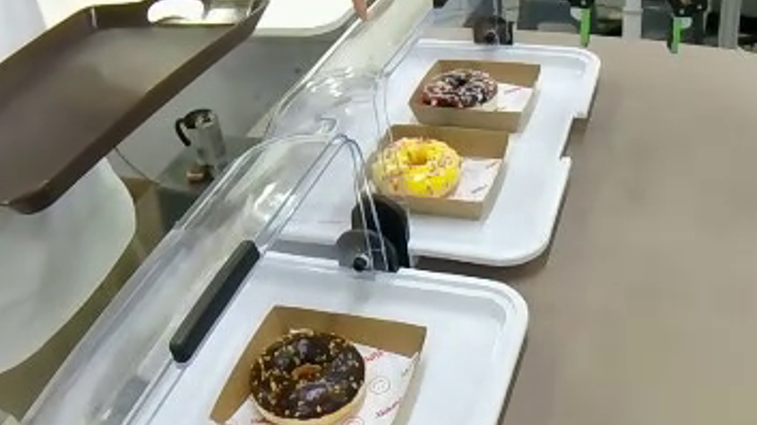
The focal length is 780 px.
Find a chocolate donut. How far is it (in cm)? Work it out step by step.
Location: (466, 89)
Endpoints: (423, 89), (496, 89)
Size in the image = 496 - 423 = 73 px
Actual size ≈ 9.2 cm
Distance = focal length · actual size / size in the image = 780 · 9.2 / 73 = 98.3 cm
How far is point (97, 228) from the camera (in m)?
0.772
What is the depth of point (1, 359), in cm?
72.1
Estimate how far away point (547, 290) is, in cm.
72.8
